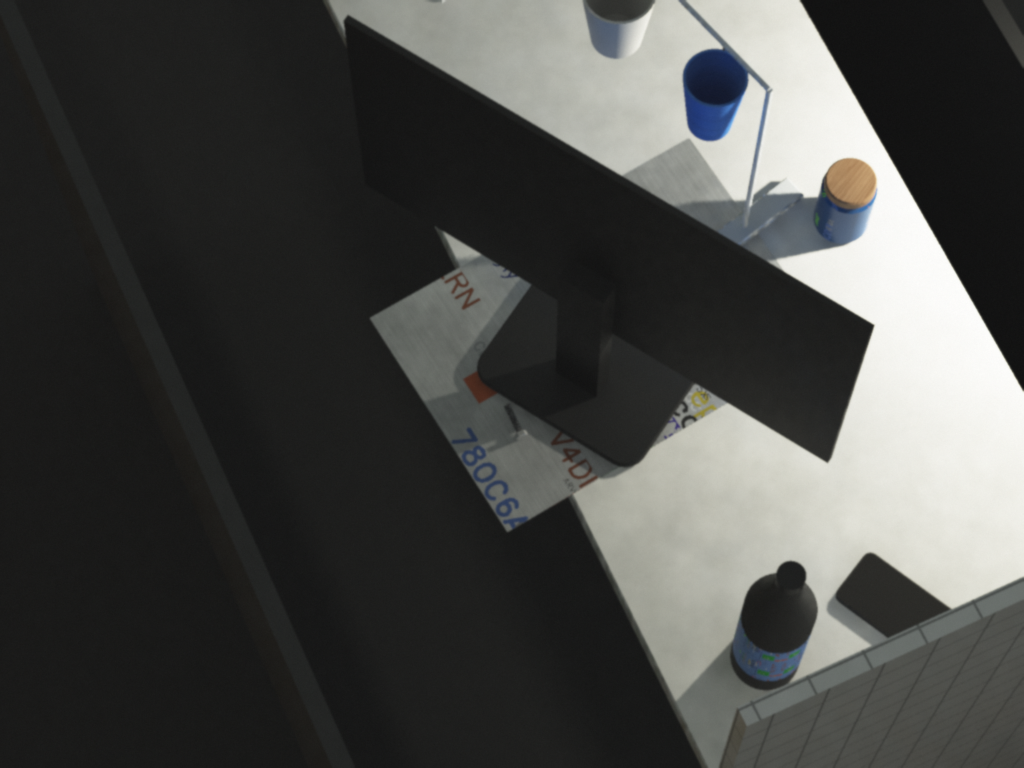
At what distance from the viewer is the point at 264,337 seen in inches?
154.18

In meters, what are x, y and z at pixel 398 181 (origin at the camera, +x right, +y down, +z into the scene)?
(-0.123, -0.219, 2.799)

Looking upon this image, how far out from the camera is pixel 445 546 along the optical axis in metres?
3.795

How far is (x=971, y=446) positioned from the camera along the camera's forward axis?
2.905 m

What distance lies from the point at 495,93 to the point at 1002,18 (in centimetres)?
59.6

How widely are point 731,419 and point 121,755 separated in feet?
3.977

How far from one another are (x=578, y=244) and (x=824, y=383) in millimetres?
291

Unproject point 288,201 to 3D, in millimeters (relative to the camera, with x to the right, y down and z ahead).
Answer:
(-345, -282, 3998)

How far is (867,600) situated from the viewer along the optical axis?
2.833 meters

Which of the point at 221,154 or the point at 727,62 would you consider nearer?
the point at 727,62

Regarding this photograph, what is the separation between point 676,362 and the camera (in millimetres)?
2760

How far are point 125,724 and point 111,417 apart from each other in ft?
1.544

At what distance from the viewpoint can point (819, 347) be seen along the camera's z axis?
2.503m

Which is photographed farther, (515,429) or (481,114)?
(515,429)

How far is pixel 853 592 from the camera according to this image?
2836 millimetres

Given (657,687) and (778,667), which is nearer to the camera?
(778,667)

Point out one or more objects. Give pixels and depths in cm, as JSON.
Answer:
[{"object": "cup", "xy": [713, 93], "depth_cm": 278.0}]

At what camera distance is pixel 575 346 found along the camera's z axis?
2820mm
